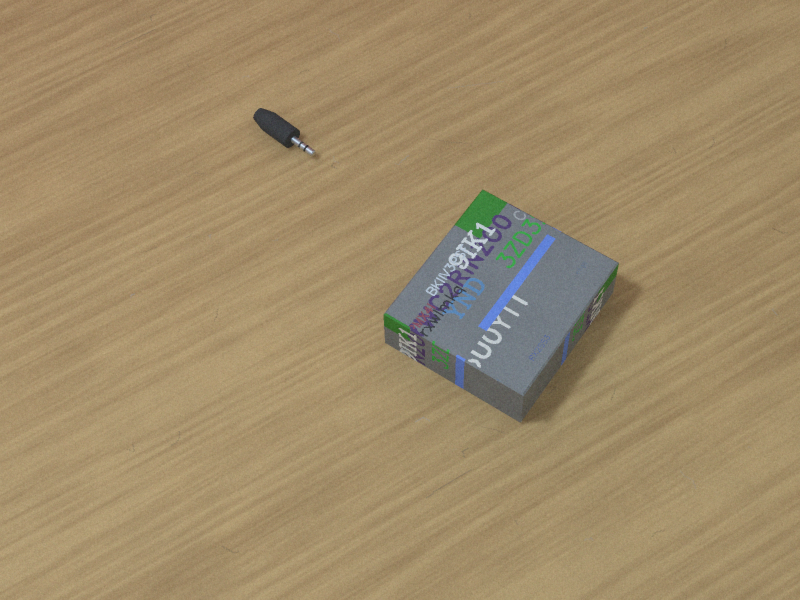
[request] Identify whichever of the spot at pixel (x=527, y=95) and the spot at pixel (x=701, y=507) lies farther from the camera.
[reply] the spot at pixel (x=527, y=95)
[request] Identify whichever of the spot at pixel (x=179, y=573) and the spot at pixel (x=60, y=174) lies farther from the camera.
[reply] the spot at pixel (x=60, y=174)
[request] What's the camera's distance to the box seen at (x=500, y=304)? Measure in inches.
[reply] 25.4 inches
[request] What depth does the camera see the spot at pixel (x=468, y=289) at? Measure in inches.
[reply] 25.6 inches
[request] What is the distance between the camera and the plug seen at (x=281, y=130)? Measure in inches.
[reply] 28.2 inches
[request] How far away from the viewer does the spot at pixel (x=6, y=526) sit? Measure in inches.
[reply] 24.6 inches
